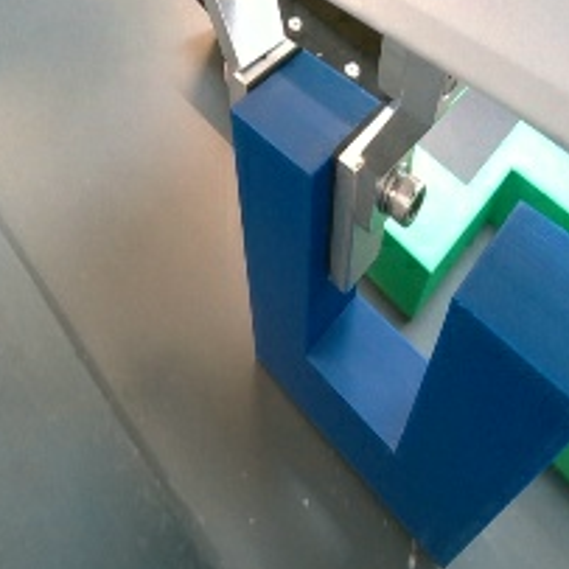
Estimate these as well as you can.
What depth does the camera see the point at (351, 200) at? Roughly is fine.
5 inches
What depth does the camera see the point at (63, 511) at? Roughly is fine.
5 inches
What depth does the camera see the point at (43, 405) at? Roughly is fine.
6 inches
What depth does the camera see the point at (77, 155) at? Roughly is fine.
10 inches
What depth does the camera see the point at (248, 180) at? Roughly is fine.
5 inches
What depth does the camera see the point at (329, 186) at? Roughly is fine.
5 inches
